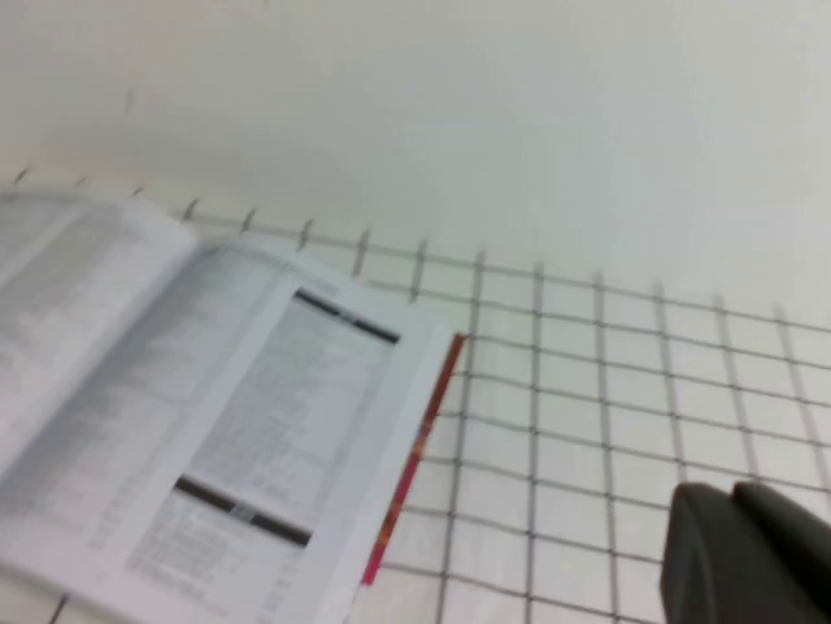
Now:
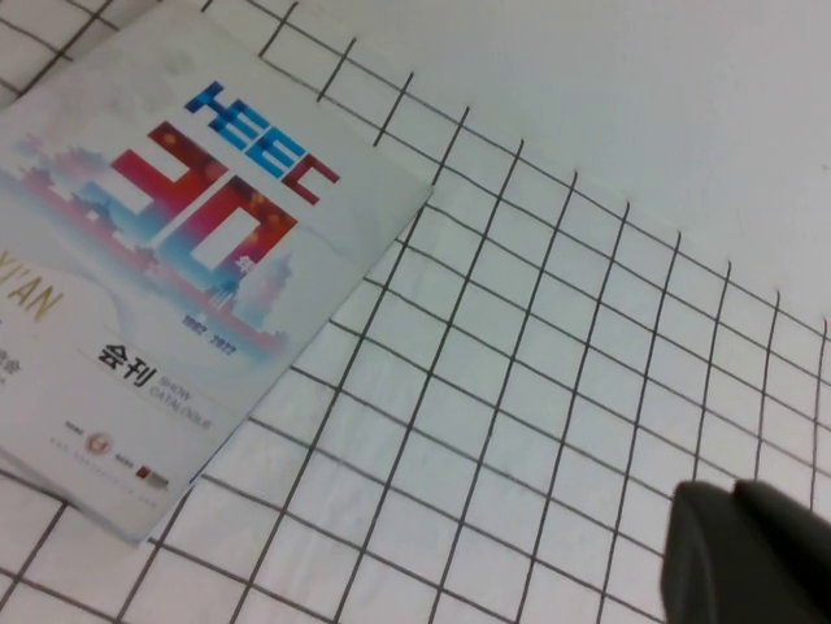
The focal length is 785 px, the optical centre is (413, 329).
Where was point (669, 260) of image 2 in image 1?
[717, 320]
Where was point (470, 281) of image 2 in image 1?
[537, 390]
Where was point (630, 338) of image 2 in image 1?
[710, 397]
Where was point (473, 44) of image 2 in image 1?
[467, 196]
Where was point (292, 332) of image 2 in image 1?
[388, 478]
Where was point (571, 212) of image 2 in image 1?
[608, 306]
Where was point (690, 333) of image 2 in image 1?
[766, 376]
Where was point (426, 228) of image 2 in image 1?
[481, 357]
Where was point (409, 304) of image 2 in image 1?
[488, 426]
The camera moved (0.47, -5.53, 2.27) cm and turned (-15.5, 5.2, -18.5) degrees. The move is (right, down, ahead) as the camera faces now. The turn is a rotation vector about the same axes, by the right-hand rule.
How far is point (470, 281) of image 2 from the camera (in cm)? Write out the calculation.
Match in image 1: (537, 390)
Lens distortion: small
Corrected for the turn = (537, 390) rotated by (15.5, -5.2, 18.5) degrees = (475, 205)
Parallax in y = 205 − 281 = -76 px
Pixels from centre = 205 − 329 = -124 px
Depth = (focal length × move down − pixels from centre × move ahead) / parallax = (785 × (-5.53) − (-124) × 2.27) / (-76) = (-4341.05 − (-281.48)) / (-76) = -4059.57 / (-76) = 53.4 cm
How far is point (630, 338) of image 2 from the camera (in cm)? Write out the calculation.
Match in image 1: (710, 397)
Lens distortion: small
Corrected for the turn = (710, 397) rotated by (15.5, -5.2, 18.5) degrees = (629, 265)
Parallax in y = 265 − 338 = -73 px
Pixels from centre = 265 − 329 = -64 px
Depth = (focal length × move down − pixels from centre × move ahead) / parallax = (785 × (-5.53) − (-64) × 2.27) / (-73) = (-4341.05 − (-145.28)) / (-73) = -4195.77 / (-73) = 57.5 cm
